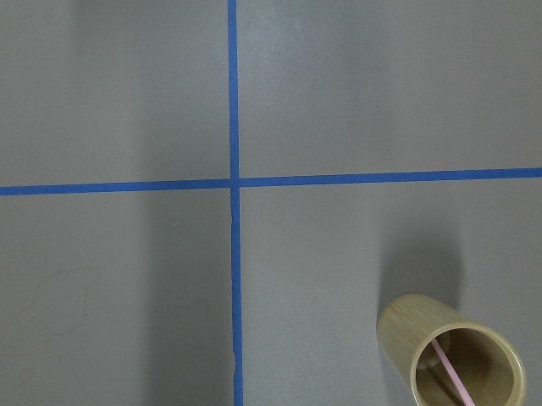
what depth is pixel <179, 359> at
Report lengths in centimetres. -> 41.8 centimetres
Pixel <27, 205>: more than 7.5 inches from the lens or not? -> Yes
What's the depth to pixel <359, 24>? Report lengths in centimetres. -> 42.8 centimetres
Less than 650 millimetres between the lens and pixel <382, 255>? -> Yes
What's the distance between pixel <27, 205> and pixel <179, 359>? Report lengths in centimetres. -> 24.3 centimetres
